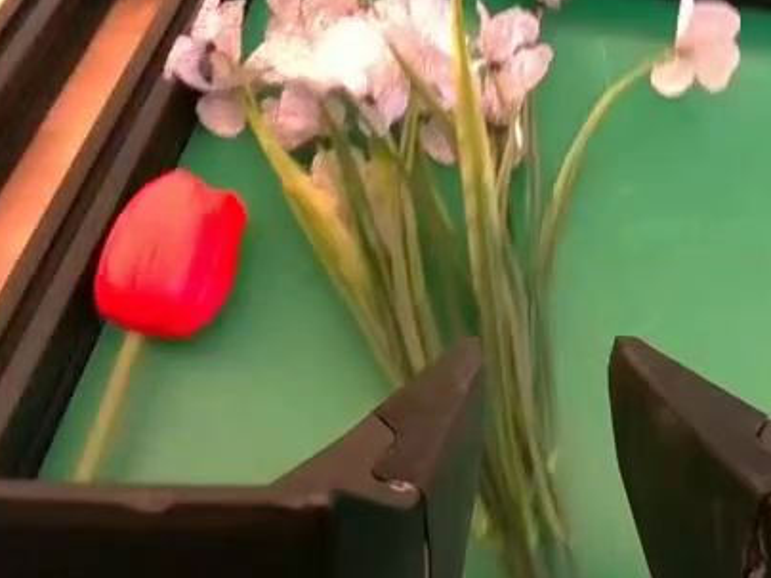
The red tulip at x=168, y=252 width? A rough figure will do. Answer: About 0.04m
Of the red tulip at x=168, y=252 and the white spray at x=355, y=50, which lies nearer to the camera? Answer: The red tulip
